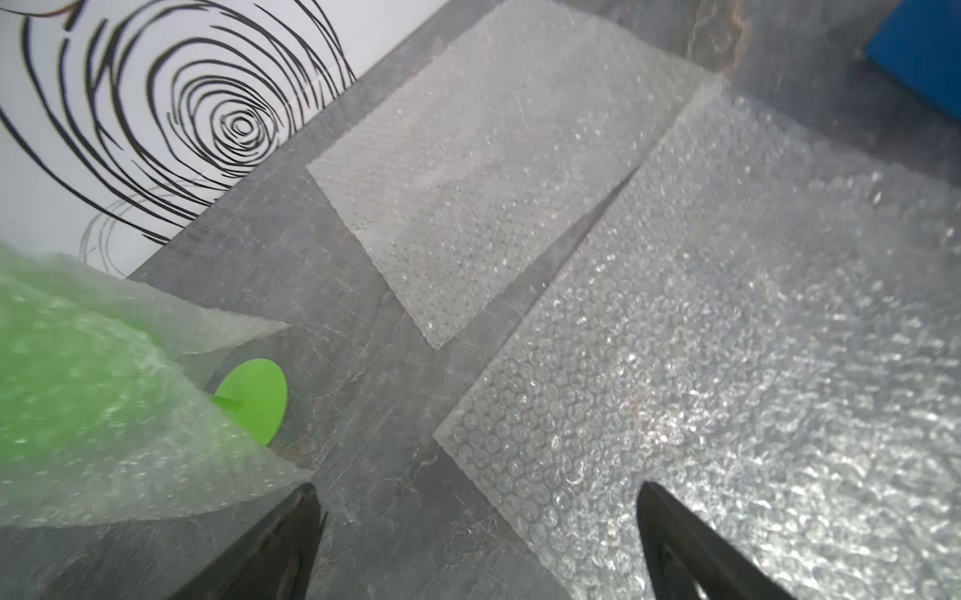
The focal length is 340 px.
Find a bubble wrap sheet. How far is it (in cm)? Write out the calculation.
Location: (495, 148)
Endpoints: (372, 258), (630, 35)
Apparent size = √((630 − 372)² + (258 − 35)²) = 341 px
Physical size ≈ 30.1 cm
Distance = focal length × physical size ÷ apparent size = 340 × 30.1 ÷ 341 = 30.0 cm
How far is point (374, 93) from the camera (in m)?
0.374
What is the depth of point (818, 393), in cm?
17.9
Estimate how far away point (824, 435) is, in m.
0.172
